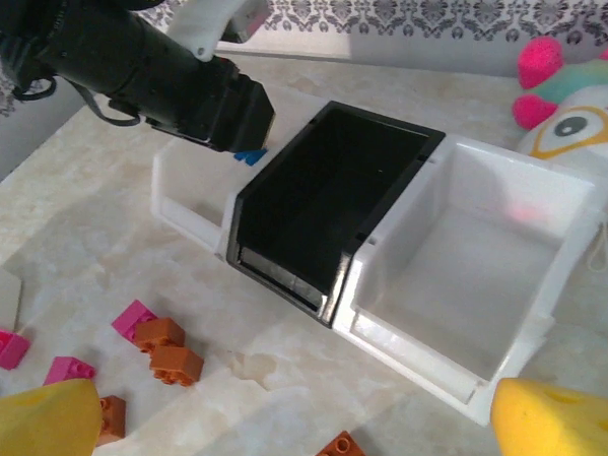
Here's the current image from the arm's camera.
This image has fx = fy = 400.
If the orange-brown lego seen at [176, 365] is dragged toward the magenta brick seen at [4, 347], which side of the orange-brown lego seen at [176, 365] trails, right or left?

right

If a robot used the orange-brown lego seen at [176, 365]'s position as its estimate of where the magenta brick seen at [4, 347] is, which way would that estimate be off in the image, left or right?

right

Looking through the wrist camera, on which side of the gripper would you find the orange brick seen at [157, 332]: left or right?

left

